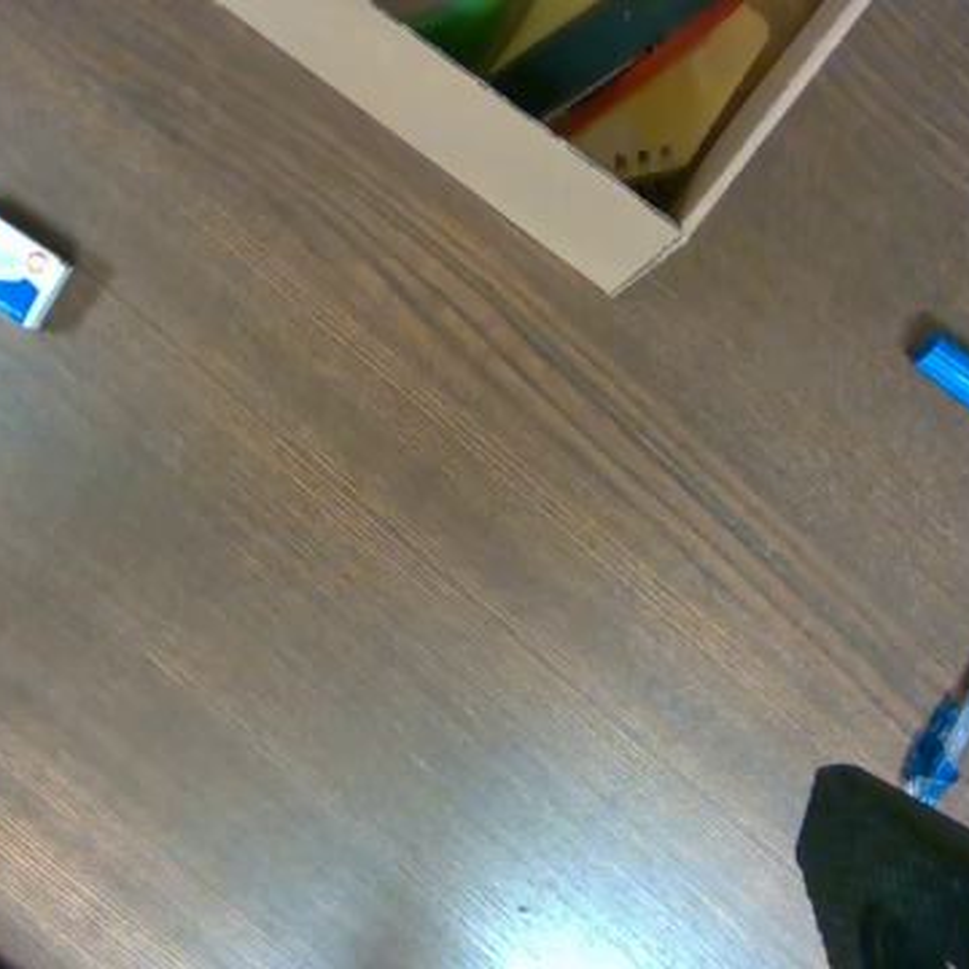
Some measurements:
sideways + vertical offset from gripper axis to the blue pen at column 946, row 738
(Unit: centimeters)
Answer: right: 21.4 / down: 15.9
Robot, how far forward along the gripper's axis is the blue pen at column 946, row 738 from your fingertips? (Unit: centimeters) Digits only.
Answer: 19.4
